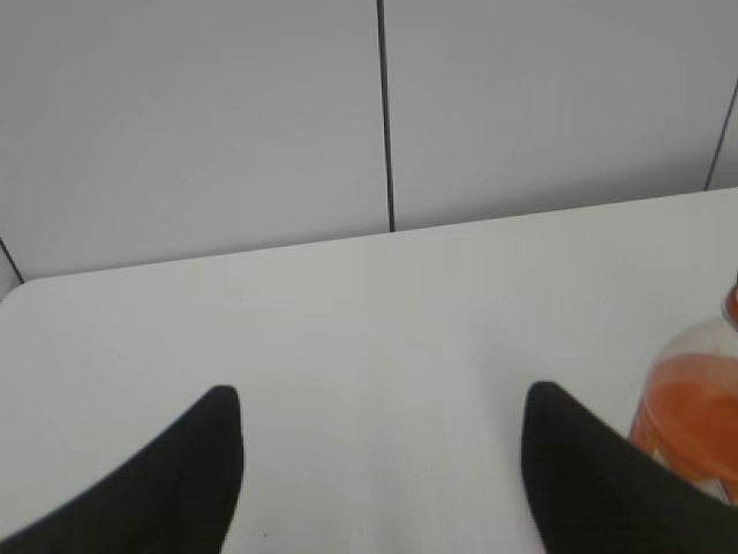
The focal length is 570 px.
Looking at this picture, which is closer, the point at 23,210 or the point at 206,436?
the point at 206,436

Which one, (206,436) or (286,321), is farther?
(286,321)

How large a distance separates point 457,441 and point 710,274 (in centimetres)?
29.3

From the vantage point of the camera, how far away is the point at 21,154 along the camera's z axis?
0.515m

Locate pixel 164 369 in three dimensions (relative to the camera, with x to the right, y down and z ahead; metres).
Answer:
(-0.166, 0.091, 0.463)

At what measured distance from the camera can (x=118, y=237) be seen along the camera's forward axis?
576mm

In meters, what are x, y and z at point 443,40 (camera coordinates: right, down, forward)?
(0.066, -0.194, 0.509)

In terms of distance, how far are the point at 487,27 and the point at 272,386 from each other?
36.1 centimetres

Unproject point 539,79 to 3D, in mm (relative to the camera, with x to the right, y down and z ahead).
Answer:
(162, -171, 545)

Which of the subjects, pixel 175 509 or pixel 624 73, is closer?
pixel 175 509

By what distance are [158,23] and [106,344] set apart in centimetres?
27.3

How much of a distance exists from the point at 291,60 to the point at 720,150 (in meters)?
0.475

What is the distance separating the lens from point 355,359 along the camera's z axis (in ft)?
1.494

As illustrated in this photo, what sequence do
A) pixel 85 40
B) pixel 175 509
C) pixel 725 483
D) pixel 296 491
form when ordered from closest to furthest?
1. pixel 175 509
2. pixel 725 483
3. pixel 296 491
4. pixel 85 40

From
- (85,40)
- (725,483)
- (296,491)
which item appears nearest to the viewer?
(725,483)

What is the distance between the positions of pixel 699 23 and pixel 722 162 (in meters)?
0.171

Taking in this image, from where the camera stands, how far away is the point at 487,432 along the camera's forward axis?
389mm

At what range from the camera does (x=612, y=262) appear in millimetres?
531

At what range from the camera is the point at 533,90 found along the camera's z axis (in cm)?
55.1

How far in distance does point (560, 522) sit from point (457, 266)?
1.488 feet

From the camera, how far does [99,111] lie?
50.3 centimetres

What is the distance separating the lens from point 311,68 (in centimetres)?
50.5

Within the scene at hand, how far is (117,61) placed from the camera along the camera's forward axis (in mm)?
481
